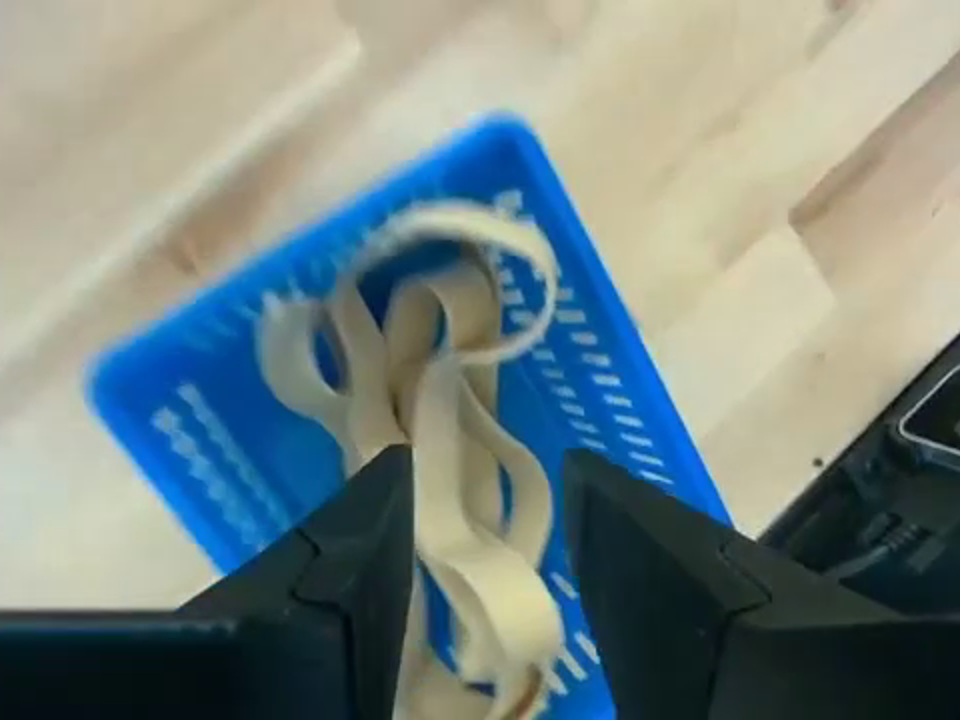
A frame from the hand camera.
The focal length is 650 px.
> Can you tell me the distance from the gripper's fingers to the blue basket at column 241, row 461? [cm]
roughly 9.9cm
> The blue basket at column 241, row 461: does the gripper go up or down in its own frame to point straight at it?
down
